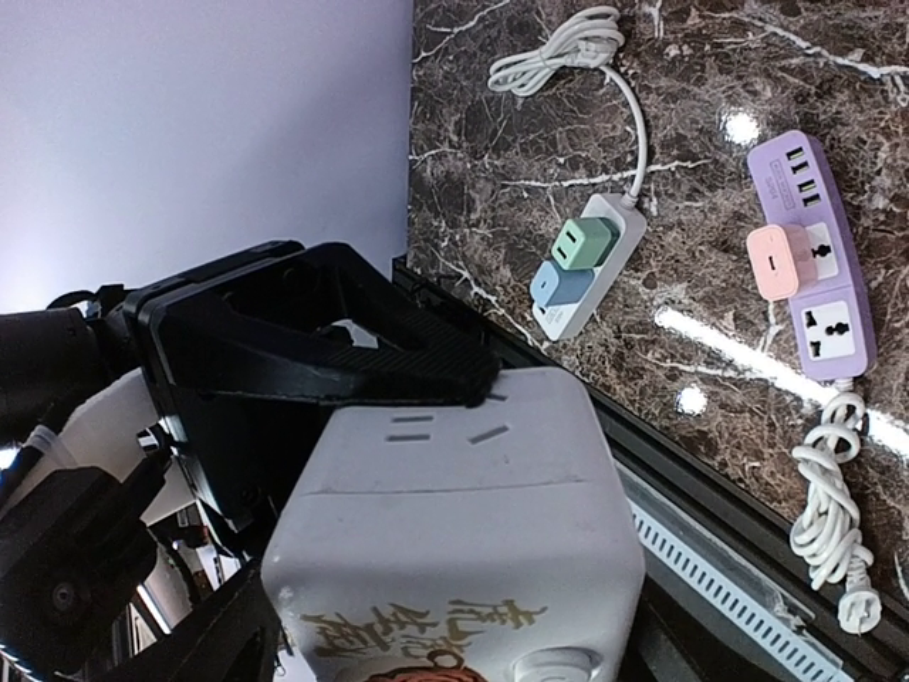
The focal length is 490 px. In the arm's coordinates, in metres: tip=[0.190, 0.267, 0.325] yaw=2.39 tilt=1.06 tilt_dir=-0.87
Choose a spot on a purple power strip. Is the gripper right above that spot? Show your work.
Purple power strip: pixel (790, 169)
Spot straight below the gripper: (852, 346)
Error right in the image ≈ -0.060 m
Error up in the image ≈ 0.100 m
Image right, in the arm's axes = (cos(yaw), sin(yaw)) = (cos(2.39), sin(2.39)) = (-0.731, 0.683)
Image up, in the arm's axes = (-sin(yaw), cos(yaw)) = (-0.683, -0.731)
Move = error right × image right + error up × image up = -0.060 × (-0.731, 0.683) + 0.100 × (-0.683, -0.731) = (-0.024, -0.114) m
Target = tip + move = (0.190, 0.267) + (-0.024, -0.114) = (0.166, 0.153) m
Distance to move = √((-0.024)² + (-0.114)²) = 0.116 m
Lined up (within 0.02 m)? 0.116 ≥ 0.02, so no
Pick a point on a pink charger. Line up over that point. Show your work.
Pink charger: pixel (784, 266)
Spot straight below the gripper: (852, 346)
Error right in the image ≈ -0.042 m
Error up in the image ≈ 0.042 m
Image right, in the arm's axes = (cos(yaw), sin(yaw)) = (cos(2.39), sin(2.39)) = (-0.731, 0.683)
Image up, in the arm's axes = (-sin(yaw), cos(yaw)) = (-0.683, -0.731)
Move = error right × image right + error up × image up = -0.042 × (-0.731, 0.683) + 0.042 × (-0.683, -0.731) = (0.002, -0.059) m
Target = tip + move = (0.190, 0.267) + (0.002, -0.059) = (0.192, 0.208) m
Distance to move = √(0.002² + (-0.059)²) = 0.059 m
Lined up before moving (within 0.02 m)? 0.059 ≥ 0.02, so no
